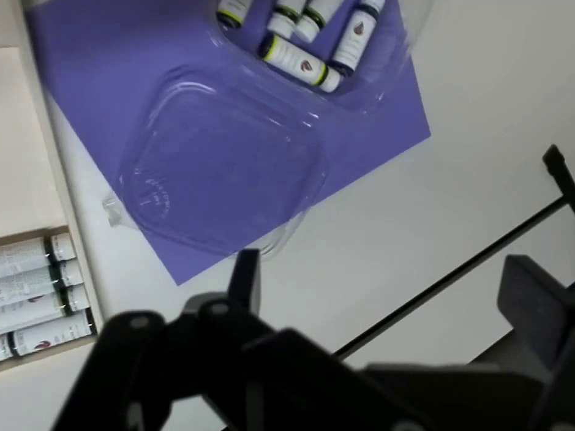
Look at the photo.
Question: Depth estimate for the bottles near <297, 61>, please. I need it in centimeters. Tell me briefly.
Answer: It's roughly 39.7cm from the lens.

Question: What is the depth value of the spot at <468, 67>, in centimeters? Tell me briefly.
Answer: 51.1cm.

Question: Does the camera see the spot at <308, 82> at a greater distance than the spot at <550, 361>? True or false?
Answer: true

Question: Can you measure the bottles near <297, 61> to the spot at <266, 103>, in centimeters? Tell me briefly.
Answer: About 5.1cm.

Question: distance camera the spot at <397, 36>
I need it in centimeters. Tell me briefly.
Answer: The camera is 46.2cm from the spot at <397, 36>.

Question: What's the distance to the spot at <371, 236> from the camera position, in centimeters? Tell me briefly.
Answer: Roughly 52.2cm from the viewpoint.

